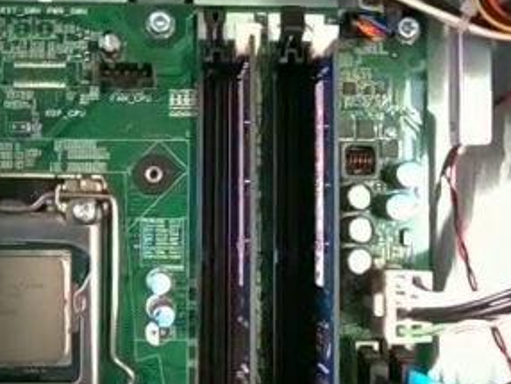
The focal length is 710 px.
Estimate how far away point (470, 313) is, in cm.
16.8
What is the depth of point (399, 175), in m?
0.199
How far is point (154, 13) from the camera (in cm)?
20.2
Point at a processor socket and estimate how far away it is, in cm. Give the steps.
Position in the image: (18, 290)
Endpoints: (18, 250), (18, 367)
Apparent size = 367 - 250 = 117 px
Actual size: about 3.2 cm
Depth = focal length * actual size / apparent size = 710 * 3.2 / 117 = 19.4 cm
